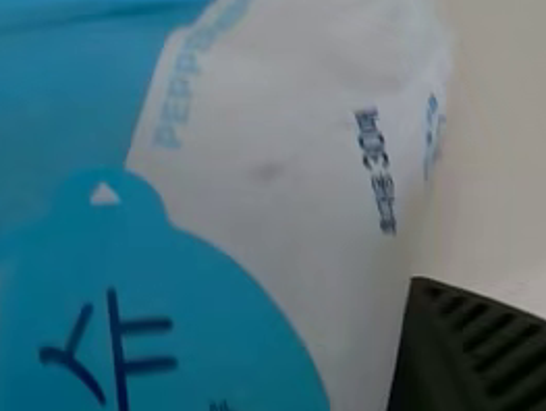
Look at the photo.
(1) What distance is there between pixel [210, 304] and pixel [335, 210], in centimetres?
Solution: 1.9 centimetres
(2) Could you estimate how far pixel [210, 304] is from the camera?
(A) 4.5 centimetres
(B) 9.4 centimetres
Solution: B
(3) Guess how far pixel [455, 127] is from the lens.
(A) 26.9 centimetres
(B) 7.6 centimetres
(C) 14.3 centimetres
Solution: C
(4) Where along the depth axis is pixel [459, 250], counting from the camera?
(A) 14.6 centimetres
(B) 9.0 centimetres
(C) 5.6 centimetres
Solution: A
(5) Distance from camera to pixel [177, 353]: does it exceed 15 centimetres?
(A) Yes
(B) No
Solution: B
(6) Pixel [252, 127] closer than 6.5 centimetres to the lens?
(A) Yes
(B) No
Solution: B
